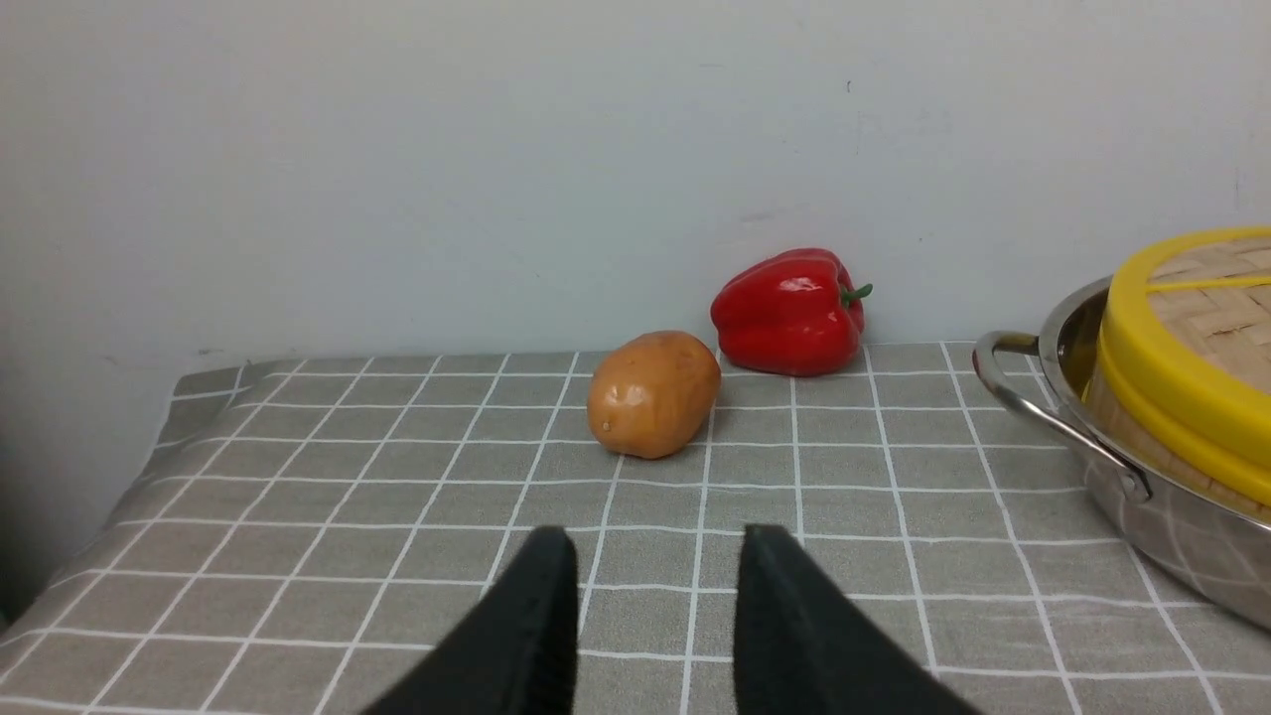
What is the distance between the pot at (1143,516) and the potato at (652,395), measured point to point? -> 0.225 m
Hey, how wide's the potato? -> 0.068 m
The potato or the pot: which one is farther away from the camera? -> the potato
